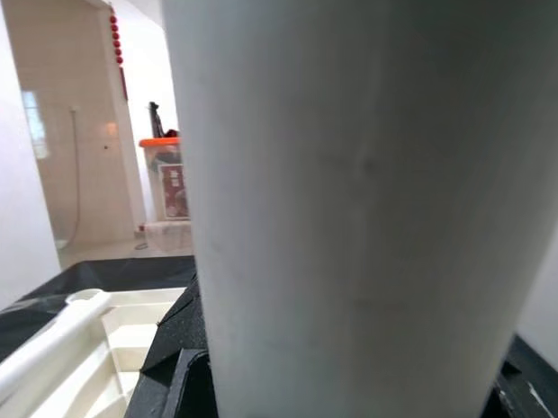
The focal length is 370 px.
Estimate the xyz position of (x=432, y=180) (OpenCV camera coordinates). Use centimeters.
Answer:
(1.7, -0.3, 4.1)

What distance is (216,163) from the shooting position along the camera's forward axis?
4.7cm

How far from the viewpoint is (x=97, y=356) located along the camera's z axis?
50.0cm

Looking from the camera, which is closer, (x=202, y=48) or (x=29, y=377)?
(x=202, y=48)

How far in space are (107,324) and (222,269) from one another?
576mm

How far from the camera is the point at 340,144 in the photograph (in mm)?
40

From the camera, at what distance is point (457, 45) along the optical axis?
0.036 metres

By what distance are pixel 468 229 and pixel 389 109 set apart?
18mm

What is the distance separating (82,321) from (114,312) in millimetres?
63

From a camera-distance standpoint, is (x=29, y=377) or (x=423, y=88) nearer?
(x=423, y=88)

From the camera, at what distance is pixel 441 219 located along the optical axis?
1.68 inches

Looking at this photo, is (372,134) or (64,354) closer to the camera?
(372,134)

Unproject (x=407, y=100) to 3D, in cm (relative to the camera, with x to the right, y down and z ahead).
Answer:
(1.3, -1.1, 3.8)

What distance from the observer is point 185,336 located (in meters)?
0.070

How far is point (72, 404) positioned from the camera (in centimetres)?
41.7

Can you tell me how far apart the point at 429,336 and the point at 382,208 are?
0.068ft

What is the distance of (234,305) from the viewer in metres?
0.054

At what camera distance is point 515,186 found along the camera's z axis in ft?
0.141

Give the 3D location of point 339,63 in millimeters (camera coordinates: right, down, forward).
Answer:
(6, -15, 38)
